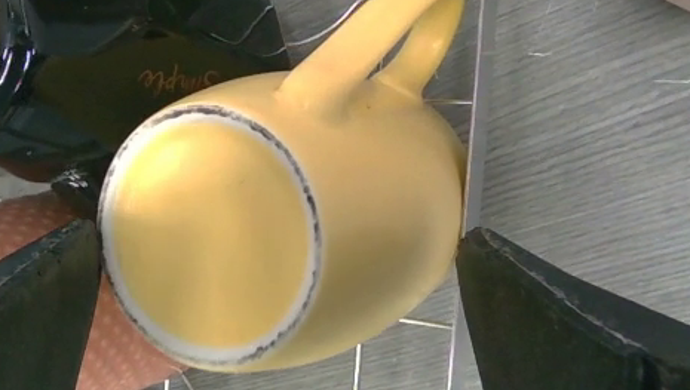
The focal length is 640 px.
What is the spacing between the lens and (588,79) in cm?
24.9

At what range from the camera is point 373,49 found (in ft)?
0.527

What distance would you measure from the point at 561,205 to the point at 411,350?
0.086m

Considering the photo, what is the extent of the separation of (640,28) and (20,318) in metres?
0.229

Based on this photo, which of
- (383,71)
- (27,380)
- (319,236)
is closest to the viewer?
(27,380)

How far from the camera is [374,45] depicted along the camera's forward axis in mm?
161

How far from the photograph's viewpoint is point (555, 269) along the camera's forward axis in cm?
11.8

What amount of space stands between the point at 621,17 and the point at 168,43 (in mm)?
168

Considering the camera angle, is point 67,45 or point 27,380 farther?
point 67,45

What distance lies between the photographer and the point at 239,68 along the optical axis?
210 millimetres

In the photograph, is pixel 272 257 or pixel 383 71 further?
pixel 383 71

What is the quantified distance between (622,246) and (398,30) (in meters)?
0.136

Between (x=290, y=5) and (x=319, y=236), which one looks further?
(x=290, y=5)

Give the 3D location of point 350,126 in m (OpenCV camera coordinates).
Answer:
(0.001, -0.017, 0.157)

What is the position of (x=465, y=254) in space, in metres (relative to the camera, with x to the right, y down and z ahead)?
(0.027, 0.013, 0.148)

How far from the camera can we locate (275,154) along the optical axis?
0.135 meters

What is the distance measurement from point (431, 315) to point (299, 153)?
15.7cm

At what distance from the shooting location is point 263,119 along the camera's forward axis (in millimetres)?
137

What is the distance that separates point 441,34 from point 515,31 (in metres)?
0.069

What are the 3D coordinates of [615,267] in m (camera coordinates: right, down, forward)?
(0.100, 0.027, 0.250)

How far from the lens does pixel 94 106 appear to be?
0.541 feet

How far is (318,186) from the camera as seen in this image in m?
0.136

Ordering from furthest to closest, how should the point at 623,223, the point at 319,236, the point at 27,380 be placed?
the point at 623,223
the point at 319,236
the point at 27,380
